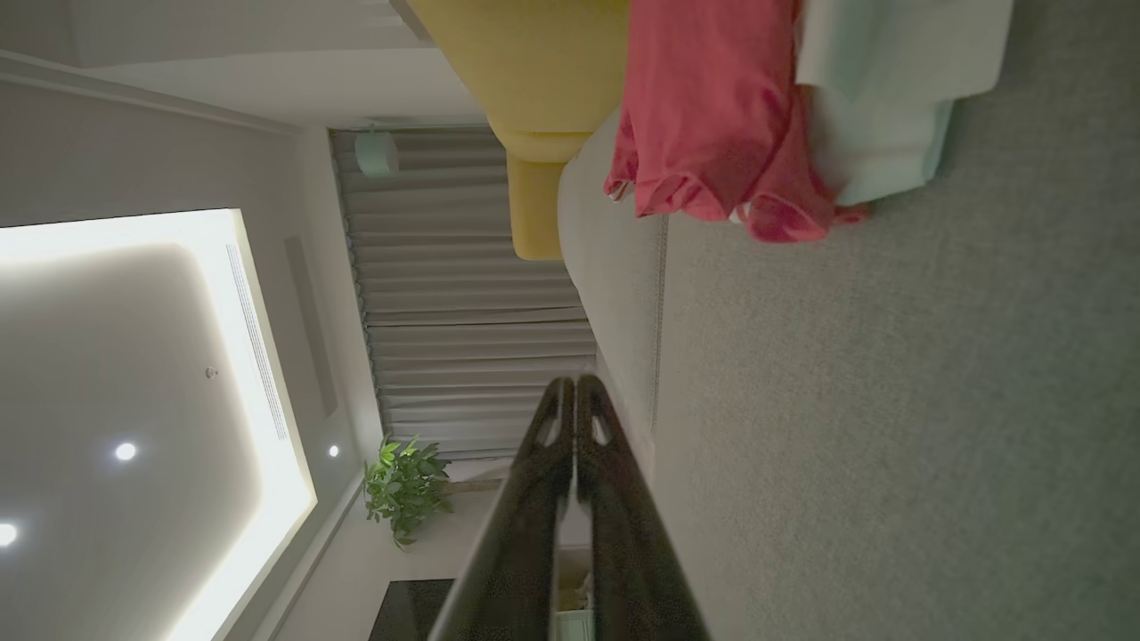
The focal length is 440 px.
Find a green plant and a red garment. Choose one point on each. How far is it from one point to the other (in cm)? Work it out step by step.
Green plant: at (405, 477), depth: about 331.4 cm
Red garment: at (710, 148), depth: about 14.5 cm
Difference across the image: about 162.8 cm
Depth difference = 331.4 - 14.5 = 316.9 cm
Total distance = sqrt(difference across the image^2 + depth difference^2) = sqrt(162.8^2 + 316.9^2) = 356.3 cm
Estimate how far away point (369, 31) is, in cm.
148.3
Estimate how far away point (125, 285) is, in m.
2.015
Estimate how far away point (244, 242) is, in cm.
269.3
